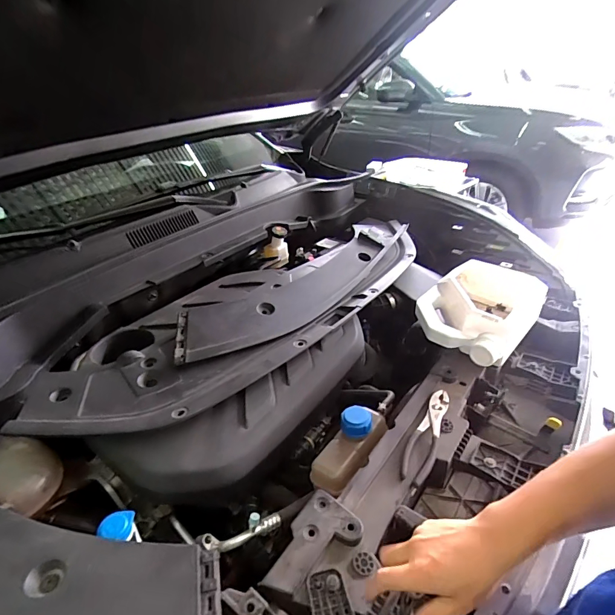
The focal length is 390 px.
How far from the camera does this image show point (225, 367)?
2.455ft

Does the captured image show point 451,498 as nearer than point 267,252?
Yes

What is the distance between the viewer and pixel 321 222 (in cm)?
141.1

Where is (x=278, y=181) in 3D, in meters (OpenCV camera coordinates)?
(-0.107, -0.461, 1.428)

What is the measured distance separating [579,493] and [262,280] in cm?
80.1

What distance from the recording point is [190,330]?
0.805m

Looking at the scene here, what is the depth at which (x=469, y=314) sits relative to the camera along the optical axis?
771mm

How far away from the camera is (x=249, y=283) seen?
1.047 metres

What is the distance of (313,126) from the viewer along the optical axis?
149.1 centimetres

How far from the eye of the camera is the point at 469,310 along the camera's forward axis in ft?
2.550

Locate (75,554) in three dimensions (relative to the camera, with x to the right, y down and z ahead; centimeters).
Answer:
(-28.5, 30.4, 48.0)

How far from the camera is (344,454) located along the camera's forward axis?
668mm

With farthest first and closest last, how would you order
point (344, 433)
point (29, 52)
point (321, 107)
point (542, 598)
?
point (321, 107) → point (29, 52) → point (344, 433) → point (542, 598)

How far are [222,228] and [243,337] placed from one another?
1.663ft

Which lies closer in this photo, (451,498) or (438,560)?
(438,560)

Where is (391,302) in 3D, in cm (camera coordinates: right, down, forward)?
(23.6, -1.4, 109.1)

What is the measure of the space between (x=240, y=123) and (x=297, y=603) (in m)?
1.229

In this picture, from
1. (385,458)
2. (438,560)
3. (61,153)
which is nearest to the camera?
(438,560)

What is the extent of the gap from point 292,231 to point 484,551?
107.9cm

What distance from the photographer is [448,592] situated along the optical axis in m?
0.390

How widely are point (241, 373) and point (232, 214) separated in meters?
0.671

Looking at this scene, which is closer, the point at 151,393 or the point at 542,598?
the point at 542,598

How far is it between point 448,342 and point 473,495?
0.274 metres
